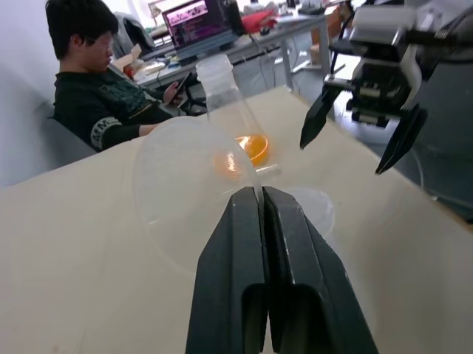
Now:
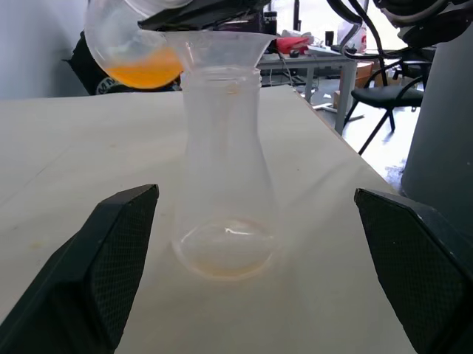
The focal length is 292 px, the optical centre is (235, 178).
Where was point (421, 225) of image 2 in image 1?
on the gripper
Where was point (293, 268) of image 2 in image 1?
[384, 318]
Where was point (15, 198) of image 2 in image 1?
[88, 305]
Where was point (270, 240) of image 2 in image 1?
hidden
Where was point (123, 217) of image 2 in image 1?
on the gripper
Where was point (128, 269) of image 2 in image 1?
on the gripper
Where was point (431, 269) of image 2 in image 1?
on the gripper
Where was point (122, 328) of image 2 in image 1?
on the gripper
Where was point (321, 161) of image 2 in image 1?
[353, 174]
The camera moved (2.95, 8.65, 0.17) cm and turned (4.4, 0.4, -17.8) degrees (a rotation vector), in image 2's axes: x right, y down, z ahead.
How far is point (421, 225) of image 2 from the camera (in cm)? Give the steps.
In image 1: it moves with the camera, so can't triangulate
Depth by eye: about 6.7 cm
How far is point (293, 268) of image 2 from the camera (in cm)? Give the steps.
In image 1: (384, 318)
Lens distortion: small
Without the rotation = (384, 318) rotated by (-4.4, -0.4, 17.8) degrees = (333, 387)
Disparity in y = 387 - 268 = 119 px
Pixels from centre = 387 - 178 = 209 px
Depth = (focal length * move down - pixels from centre * move ahead) / disparity = (292 * 8.65 - 209 * 0.17) / 119 = (2525.8 - 35.53) / 119 = 2490.27 / 119 = 20.9 cm
